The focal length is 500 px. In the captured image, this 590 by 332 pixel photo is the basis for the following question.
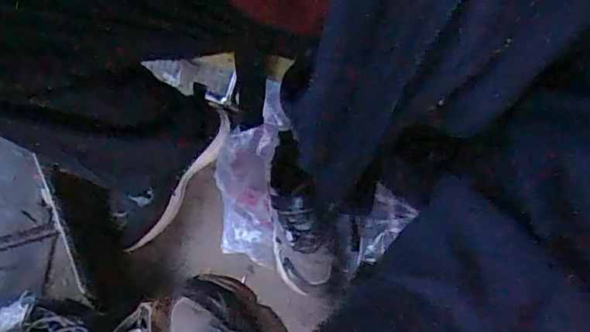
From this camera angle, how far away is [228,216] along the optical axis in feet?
2.38

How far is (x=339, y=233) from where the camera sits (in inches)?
25.66

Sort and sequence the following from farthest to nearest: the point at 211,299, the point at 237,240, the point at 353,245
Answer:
the point at 237,240, the point at 353,245, the point at 211,299

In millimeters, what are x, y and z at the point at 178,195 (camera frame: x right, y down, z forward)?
(-175, 45, 751)

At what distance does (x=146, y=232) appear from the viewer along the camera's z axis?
2.422 ft

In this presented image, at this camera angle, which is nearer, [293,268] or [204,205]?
[293,268]

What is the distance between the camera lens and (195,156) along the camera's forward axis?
740mm

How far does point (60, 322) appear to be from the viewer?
25.39 inches

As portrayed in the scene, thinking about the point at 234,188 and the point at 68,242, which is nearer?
the point at 68,242

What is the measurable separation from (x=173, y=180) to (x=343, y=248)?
0.27 m

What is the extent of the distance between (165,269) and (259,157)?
0.715 ft

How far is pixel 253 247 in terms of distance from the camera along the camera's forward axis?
72.5cm

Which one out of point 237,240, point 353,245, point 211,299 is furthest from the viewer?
point 237,240

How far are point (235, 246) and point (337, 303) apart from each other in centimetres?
16.9

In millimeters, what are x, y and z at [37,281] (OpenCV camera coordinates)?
(-386, 172, 749)

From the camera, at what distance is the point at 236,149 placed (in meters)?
0.74

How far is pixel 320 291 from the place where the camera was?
0.68m

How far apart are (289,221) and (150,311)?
209mm

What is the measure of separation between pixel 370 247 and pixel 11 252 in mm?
546

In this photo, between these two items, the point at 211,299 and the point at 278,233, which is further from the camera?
the point at 278,233

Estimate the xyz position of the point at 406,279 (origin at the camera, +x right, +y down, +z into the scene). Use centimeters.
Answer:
(13.4, 13.7, 60.4)

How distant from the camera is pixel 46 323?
0.64 meters

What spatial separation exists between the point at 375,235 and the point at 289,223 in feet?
0.38
